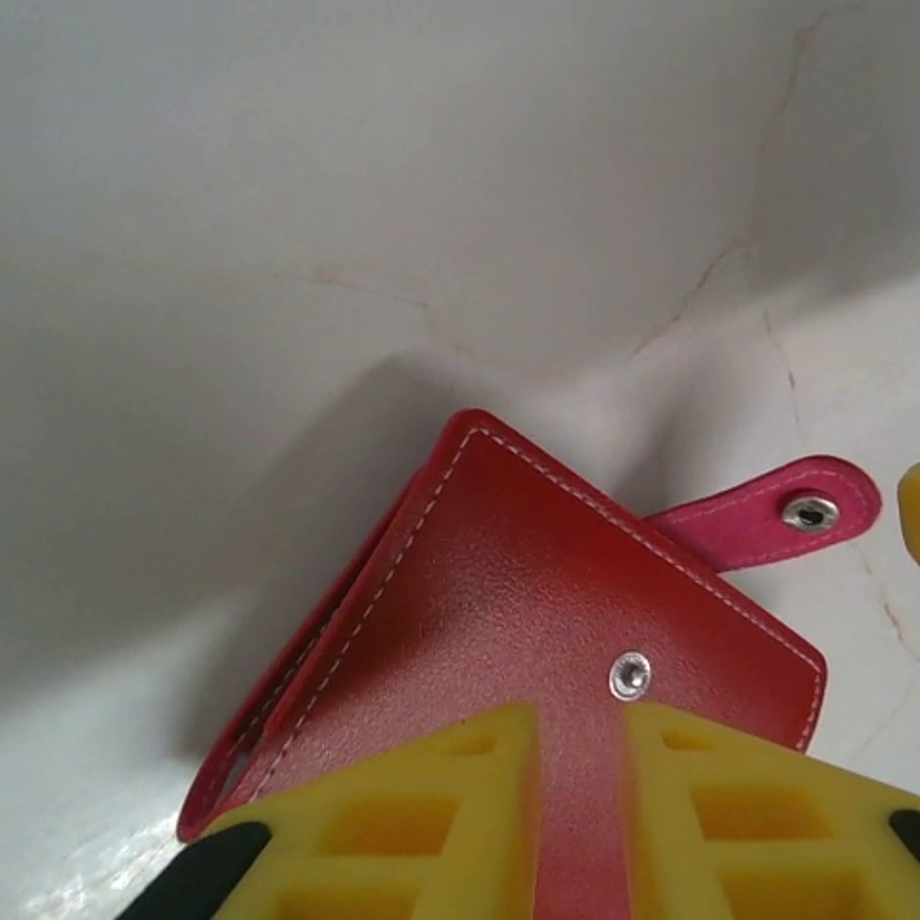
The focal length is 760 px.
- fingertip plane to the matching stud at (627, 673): 3.7 centimeters
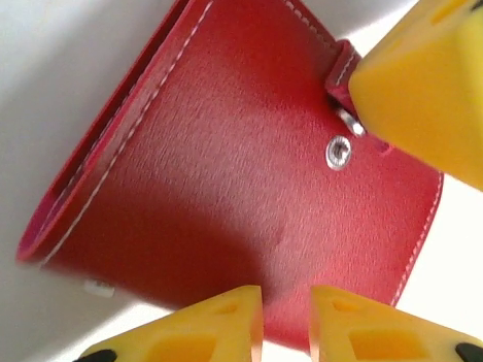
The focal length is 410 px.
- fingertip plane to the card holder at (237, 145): 1.2 centimeters
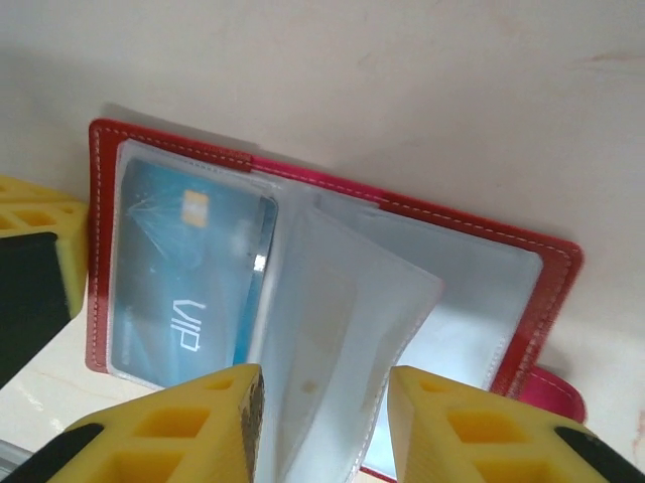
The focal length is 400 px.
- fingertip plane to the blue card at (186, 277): 4.9 centimeters
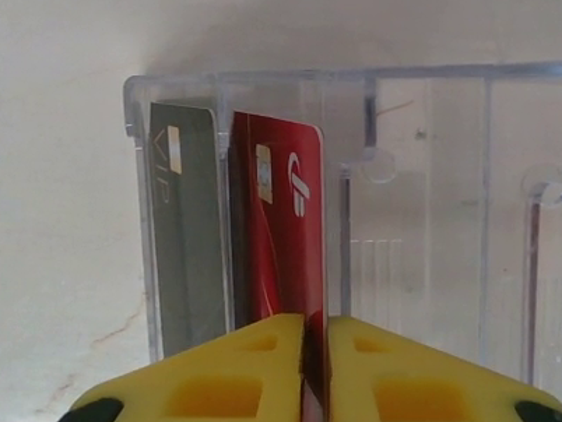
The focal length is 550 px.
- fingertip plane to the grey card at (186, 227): 4.0 centimeters
